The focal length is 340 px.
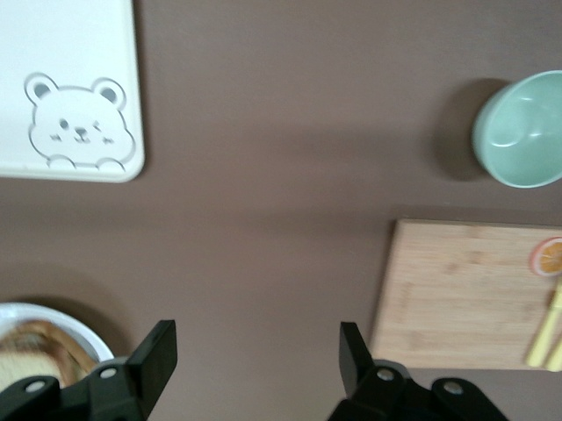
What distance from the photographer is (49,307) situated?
0.467 metres

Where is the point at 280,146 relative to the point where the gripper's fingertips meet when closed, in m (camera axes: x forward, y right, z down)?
(0.237, 0.008, -0.137)

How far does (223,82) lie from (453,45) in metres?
0.254

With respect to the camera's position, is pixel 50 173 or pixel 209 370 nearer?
pixel 50 173

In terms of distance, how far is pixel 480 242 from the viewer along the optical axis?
44.0 centimetres

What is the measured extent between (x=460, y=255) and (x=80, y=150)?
0.489 m

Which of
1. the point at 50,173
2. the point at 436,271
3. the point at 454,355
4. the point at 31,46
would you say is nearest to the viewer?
the point at 31,46

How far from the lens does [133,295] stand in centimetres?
46.6

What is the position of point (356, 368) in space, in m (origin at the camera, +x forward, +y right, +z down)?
(0.117, 0.025, 0.055)

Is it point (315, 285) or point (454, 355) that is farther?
point (454, 355)

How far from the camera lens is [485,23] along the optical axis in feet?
1.181

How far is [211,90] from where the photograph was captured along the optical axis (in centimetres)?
37.6

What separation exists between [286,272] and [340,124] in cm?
20.6

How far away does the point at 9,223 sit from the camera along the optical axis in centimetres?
42.2

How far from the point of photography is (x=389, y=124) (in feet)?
1.298

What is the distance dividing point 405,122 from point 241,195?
0.699 feet

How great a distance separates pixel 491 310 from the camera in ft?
1.575

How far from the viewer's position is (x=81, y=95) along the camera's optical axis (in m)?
0.368

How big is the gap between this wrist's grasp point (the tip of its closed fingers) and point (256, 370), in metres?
0.405

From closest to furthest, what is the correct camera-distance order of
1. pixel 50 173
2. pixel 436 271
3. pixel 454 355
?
pixel 50 173 → pixel 436 271 → pixel 454 355

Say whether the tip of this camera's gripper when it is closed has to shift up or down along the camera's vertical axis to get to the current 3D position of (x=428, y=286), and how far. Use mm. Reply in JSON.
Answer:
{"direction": "down", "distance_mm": 42}

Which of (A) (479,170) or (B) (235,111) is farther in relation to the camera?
(A) (479,170)

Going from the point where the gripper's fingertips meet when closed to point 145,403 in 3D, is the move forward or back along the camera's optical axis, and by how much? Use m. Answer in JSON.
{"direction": "back", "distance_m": 0.045}

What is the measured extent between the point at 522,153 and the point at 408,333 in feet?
0.925

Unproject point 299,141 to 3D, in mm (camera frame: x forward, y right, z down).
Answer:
(400, 20, -83)

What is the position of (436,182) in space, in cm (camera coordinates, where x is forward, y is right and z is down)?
(42.3, 19.2, -3.6)

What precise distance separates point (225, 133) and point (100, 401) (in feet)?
1.085
